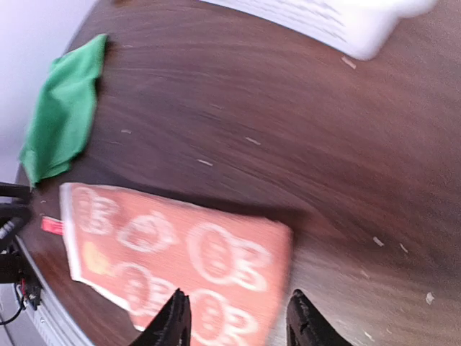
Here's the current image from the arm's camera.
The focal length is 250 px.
Distance and direction, both horizontal and vertical, from the gripper's aim to the green towel at (65, 112)? Answer in a sentence.
Answer: You'd go 27.7 cm to the left and 4.4 cm up.
Say how far the tool tip is from the orange towel at (165, 245). Answer in a sentence.
Answer: The fingertips are 12.5 cm from the orange towel at (165, 245).
If the end effector travels 10 cm straight along where it's pointed, does it stop short of the green towel at (65, 112)? True or false?
Answer: true
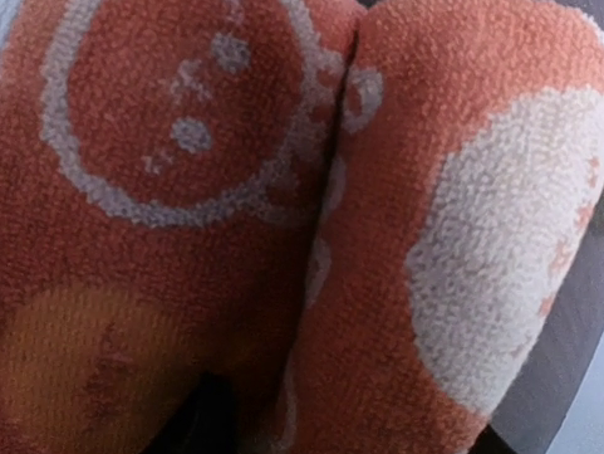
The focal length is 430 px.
Distance and direction, both horizontal and vertical, from the gripper's aim to the orange towel at (286, 184)? Answer in a sentence.
Answer: You'd go 0.7 cm to the left and 5.2 cm up.
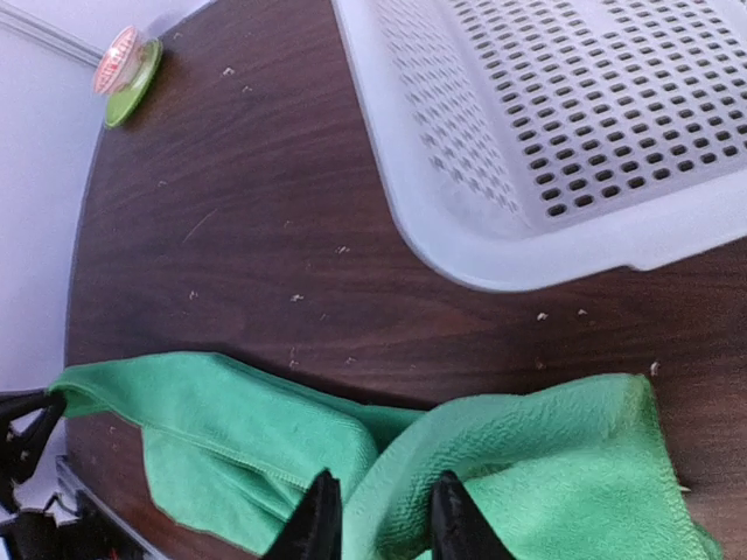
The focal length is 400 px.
Distance and direction, both horizontal and vertical, from the gripper's aim to the green towel at (514, 449)? Answer in a sentence.
Answer: You'd go 3.4 cm to the right and 0.9 cm up.
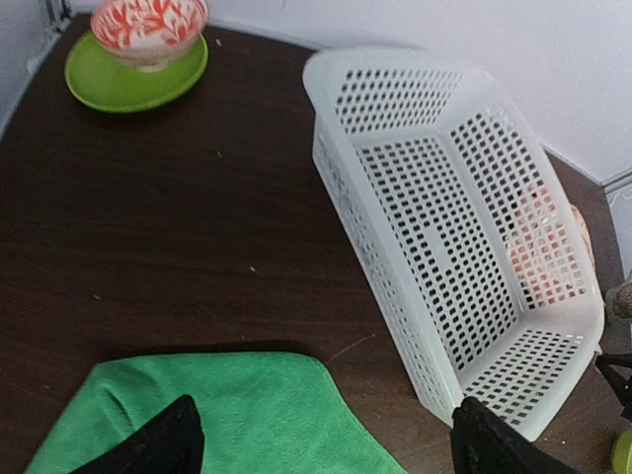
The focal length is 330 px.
Distance and direction, both horizontal and vertical, from the gripper's aim to the green towel at (227, 415)? Answer in a sentence.
Answer: You'd go 7.3 cm to the left and 11.6 cm down.
